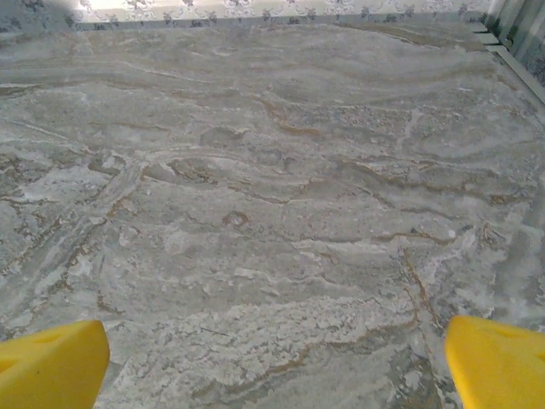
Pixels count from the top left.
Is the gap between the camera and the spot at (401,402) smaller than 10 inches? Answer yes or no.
yes

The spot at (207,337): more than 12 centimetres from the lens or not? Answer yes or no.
yes

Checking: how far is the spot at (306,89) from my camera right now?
The spot at (306,89) sits 29.2 centimetres from the camera.

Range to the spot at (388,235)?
Measured from the camera, the spot at (388,235) is 19.5 centimetres away.

